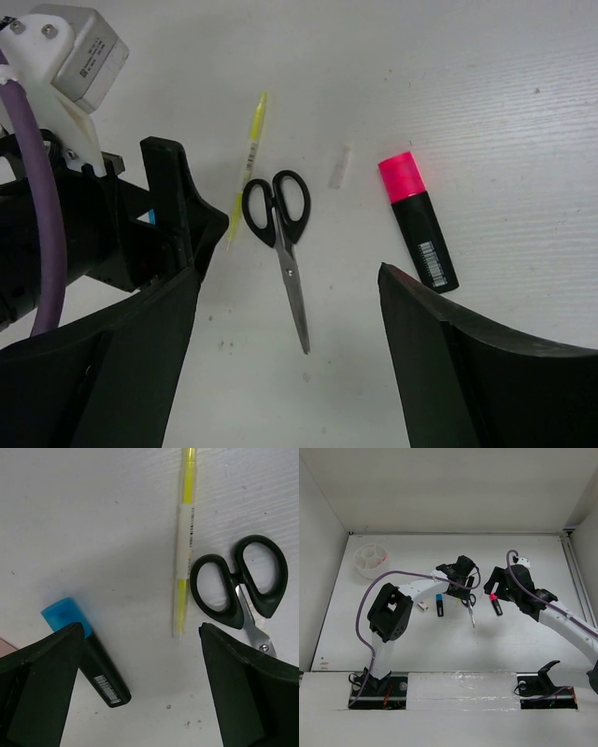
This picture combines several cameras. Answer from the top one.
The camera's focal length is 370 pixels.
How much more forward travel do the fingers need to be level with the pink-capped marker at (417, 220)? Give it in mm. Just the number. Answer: 92
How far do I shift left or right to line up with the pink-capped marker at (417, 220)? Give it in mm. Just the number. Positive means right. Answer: +90
